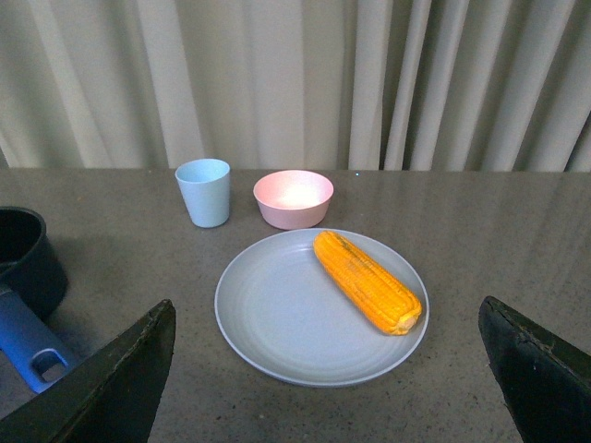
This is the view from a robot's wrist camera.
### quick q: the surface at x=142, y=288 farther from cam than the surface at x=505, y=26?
No

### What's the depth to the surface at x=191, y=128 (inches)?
26.0 inches

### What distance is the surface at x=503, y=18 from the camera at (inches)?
21.6 inches

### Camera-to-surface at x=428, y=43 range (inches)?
22.9 inches

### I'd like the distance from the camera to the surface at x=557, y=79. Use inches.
24.4 inches

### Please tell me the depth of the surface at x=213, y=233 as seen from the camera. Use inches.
21.2 inches

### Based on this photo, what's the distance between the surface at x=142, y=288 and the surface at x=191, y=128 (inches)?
13.1 inches

